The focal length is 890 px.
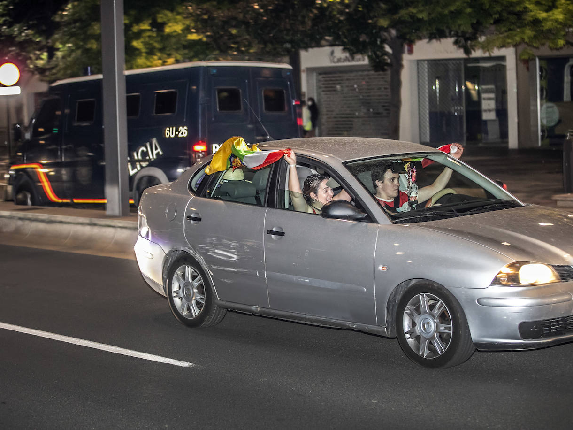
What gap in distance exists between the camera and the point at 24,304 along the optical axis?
29.4 feet

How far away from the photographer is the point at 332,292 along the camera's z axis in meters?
6.38

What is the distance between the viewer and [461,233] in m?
5.87

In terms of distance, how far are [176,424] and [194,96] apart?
8994mm

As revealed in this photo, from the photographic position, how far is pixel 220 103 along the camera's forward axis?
543 inches

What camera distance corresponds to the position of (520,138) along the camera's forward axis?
29.6 meters

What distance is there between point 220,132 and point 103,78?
1999 mm

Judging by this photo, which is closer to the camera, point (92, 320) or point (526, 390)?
point (526, 390)

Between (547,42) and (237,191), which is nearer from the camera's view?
(237,191)

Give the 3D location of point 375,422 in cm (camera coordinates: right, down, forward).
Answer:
(50, 118, 507)

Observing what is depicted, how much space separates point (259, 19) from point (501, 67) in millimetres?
11001

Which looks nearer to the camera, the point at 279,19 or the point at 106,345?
the point at 106,345

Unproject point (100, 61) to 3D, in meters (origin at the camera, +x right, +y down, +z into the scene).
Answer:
(-4.84, -3.98, 23.19)

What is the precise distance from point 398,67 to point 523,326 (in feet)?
64.7

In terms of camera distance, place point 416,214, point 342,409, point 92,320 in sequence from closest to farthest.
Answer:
point 342,409 → point 416,214 → point 92,320

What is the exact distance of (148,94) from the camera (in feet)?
47.1

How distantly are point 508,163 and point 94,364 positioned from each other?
18362 mm

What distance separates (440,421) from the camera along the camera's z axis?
16.4ft

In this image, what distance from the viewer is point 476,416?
505 centimetres

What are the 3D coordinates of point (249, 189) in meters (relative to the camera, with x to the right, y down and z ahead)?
(-0.30, -0.20, 7.22)

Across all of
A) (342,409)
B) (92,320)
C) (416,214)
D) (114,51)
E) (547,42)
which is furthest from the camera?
(547,42)

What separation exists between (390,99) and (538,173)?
20.8 ft

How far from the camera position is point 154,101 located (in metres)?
14.2
